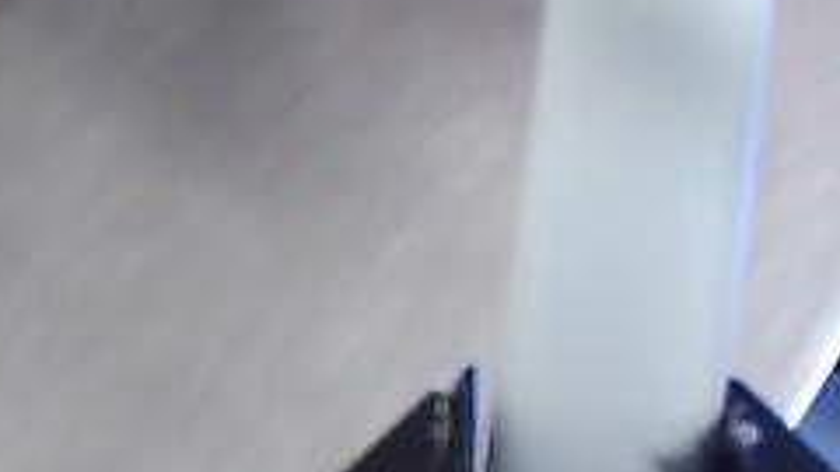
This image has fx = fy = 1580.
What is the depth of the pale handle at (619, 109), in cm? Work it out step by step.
Physical size ≈ 1.7 cm
Opposite edges: (532, 100), (761, 126)
Size in pixels = √((761 - 532)² + (126 - 100)²) = 230 px
Distance = focal length × physical size / size in pixels = 1580 × 1.7 / 230 = 11.7 cm
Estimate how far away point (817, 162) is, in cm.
26.0
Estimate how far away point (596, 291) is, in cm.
11.7
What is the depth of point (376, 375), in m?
0.274
